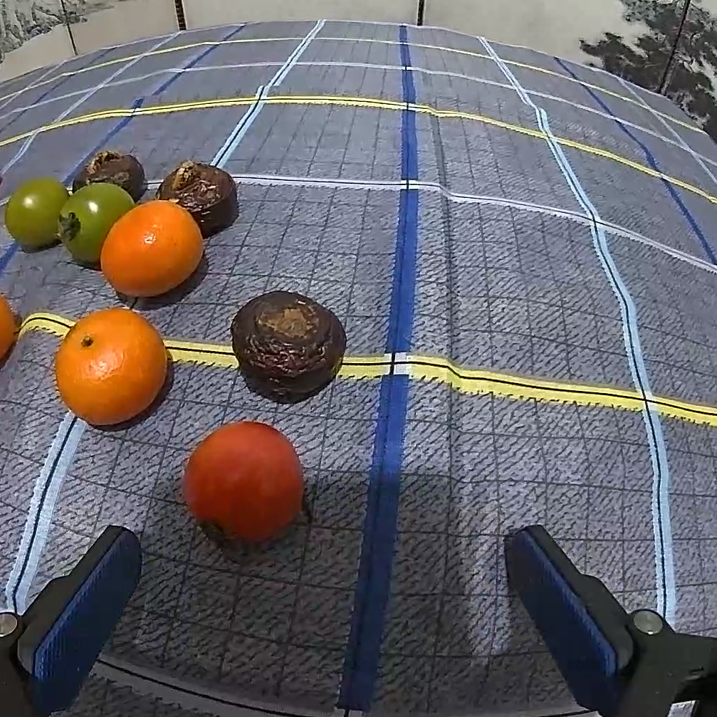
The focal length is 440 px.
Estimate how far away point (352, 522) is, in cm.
11.9
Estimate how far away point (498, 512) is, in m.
0.118
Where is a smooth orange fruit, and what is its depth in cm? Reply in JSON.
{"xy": [112, 357], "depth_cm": 11.8}
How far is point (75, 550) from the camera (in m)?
0.113
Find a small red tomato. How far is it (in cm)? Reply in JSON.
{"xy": [243, 483], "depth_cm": 10.0}
